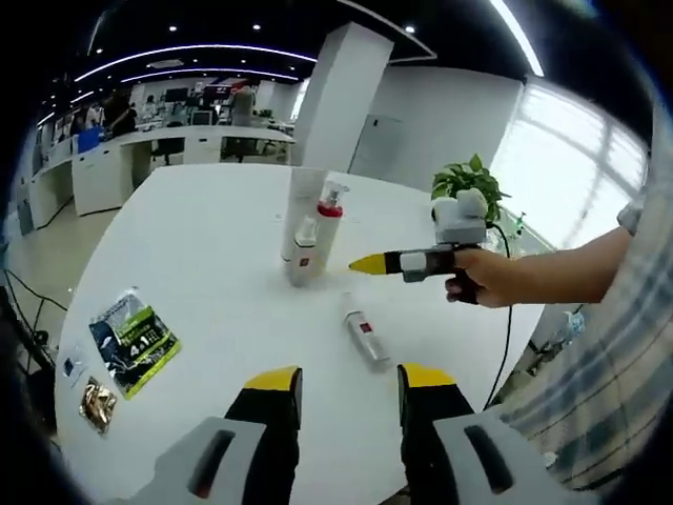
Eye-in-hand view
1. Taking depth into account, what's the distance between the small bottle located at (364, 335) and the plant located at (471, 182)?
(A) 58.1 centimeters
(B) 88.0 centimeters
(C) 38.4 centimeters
B
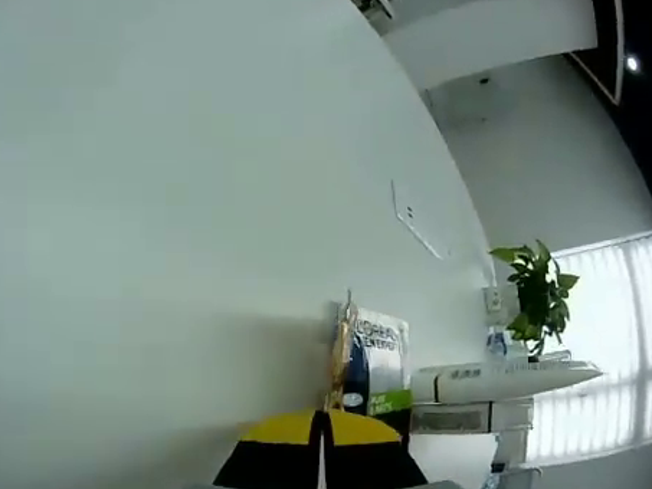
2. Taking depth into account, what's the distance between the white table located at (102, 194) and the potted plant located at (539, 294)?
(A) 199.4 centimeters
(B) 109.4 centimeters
B
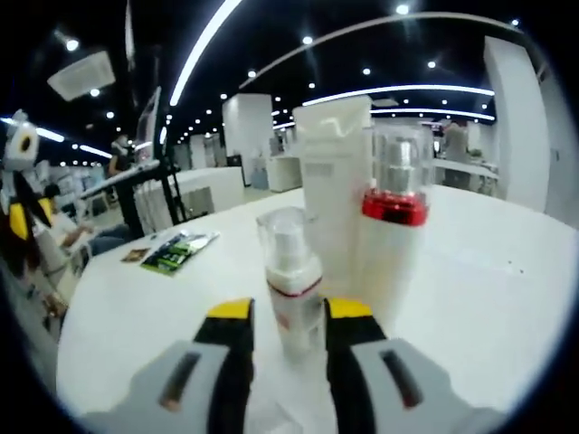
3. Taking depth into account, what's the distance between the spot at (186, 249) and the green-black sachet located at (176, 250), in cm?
2.4 centimeters
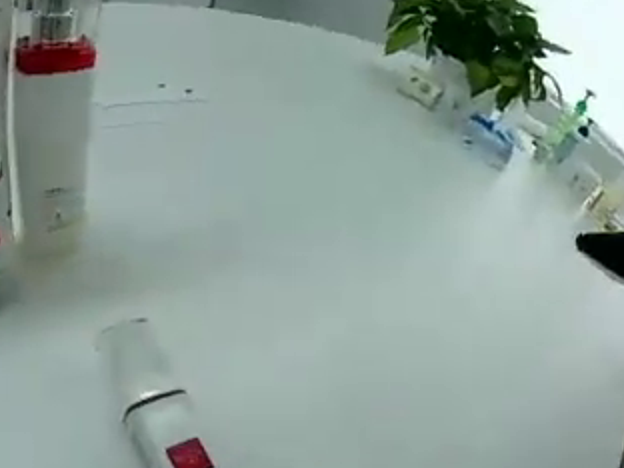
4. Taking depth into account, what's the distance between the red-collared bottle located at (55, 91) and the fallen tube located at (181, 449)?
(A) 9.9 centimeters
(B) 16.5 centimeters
B
